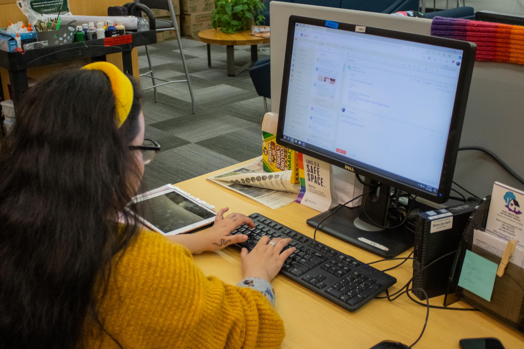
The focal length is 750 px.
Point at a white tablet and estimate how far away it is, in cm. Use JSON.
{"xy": [172, 212], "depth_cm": 176.8}
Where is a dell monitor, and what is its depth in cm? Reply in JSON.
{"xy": [375, 118], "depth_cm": 157.1}
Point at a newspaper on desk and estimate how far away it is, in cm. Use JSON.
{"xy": [260, 183], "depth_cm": 188.8}
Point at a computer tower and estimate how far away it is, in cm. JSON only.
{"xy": [436, 246], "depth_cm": 142.7}
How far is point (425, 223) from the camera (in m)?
1.399
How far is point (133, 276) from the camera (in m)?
1.251
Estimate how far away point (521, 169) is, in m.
1.531
